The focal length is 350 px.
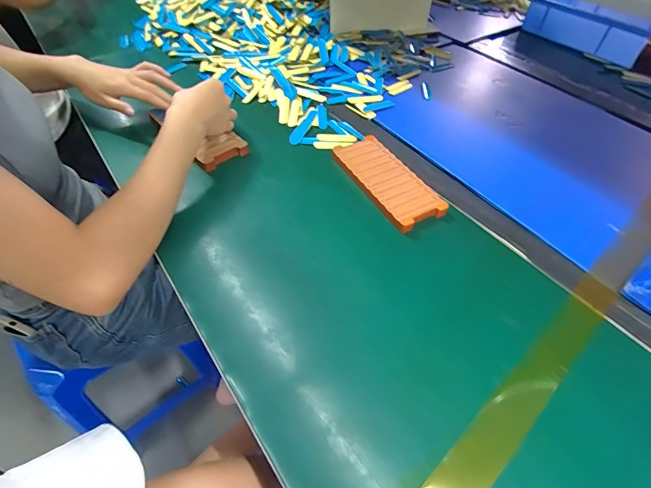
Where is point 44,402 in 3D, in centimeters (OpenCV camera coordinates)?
(-51.5, 29.2, 64.2)

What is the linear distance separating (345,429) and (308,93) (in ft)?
1.843

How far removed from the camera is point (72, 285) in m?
0.343

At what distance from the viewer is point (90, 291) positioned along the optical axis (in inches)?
13.67

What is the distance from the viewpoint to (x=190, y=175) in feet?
1.537

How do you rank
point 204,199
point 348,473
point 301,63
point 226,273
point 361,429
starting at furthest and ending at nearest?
point 301,63
point 204,199
point 226,273
point 361,429
point 348,473

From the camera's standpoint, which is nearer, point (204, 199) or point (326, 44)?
point (204, 199)

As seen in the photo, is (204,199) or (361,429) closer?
(361,429)

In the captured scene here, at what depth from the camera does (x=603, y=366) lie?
31.6cm

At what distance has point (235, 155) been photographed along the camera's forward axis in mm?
528

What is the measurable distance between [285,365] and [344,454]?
8.7 centimetres

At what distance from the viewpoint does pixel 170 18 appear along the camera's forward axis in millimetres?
914

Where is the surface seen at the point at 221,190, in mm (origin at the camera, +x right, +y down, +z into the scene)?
(-145, -75, 491)

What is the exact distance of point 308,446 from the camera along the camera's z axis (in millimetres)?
280

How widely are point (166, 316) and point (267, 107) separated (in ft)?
1.375

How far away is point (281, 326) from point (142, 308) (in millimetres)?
371

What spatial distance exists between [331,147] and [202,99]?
195 millimetres

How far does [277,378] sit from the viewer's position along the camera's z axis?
31.4 cm

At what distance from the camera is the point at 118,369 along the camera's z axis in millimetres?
963

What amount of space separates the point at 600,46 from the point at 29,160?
1.130 meters

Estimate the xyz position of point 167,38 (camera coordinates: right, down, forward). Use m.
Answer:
(-0.376, -0.491, 0.835)

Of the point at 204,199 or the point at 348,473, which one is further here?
the point at 204,199

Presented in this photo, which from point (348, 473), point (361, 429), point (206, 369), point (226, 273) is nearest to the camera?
point (348, 473)
